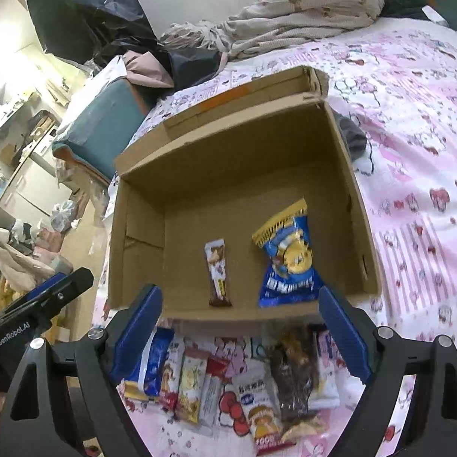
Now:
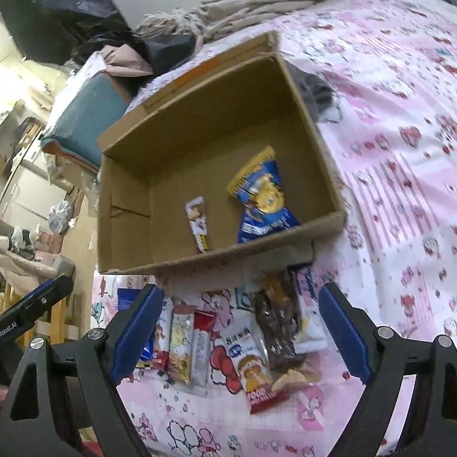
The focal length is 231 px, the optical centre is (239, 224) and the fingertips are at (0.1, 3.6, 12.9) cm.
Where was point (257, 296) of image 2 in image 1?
[274, 351]
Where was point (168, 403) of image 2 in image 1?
[170, 437]
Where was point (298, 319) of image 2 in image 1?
[314, 378]
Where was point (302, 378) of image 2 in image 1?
[312, 431]
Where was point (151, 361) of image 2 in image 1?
[158, 398]
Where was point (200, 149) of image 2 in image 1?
[224, 186]
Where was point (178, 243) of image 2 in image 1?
[193, 284]
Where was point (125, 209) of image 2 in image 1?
[139, 240]
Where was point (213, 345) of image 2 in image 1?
[223, 390]
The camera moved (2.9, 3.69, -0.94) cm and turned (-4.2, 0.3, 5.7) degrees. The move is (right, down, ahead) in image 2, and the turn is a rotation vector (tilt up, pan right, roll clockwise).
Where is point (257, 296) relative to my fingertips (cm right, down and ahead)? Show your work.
In image 1: (274, 351)
Lens distortion: too large to triangulate
Depth by eye: about 23.6 cm
Right of the camera: about 1.9 cm
Down from the camera: about 7.6 cm
Offset = (right, down, depth) - fingertips = (1.9, 7.6, 23.6) - (0.1, 3.6, 12.9) = (1.8, 4.0, 10.7) cm
If I closed now, would that point be between the fingertips? no
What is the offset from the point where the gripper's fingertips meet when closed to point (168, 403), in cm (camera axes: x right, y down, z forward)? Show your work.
In image 1: (170, 437)
Lens distortion: too large to triangulate
Depth by eye: about 21.8 cm
Right of the camera: about -9.1 cm
Down from the camera: about 22.8 cm
Offset = (right, down, depth) - fingertips = (-9.1, 22.8, 21.8) - (0.1, 3.6, 12.9) = (-9.2, 19.2, 8.9) cm
If I closed now, would that point be between the fingertips? no
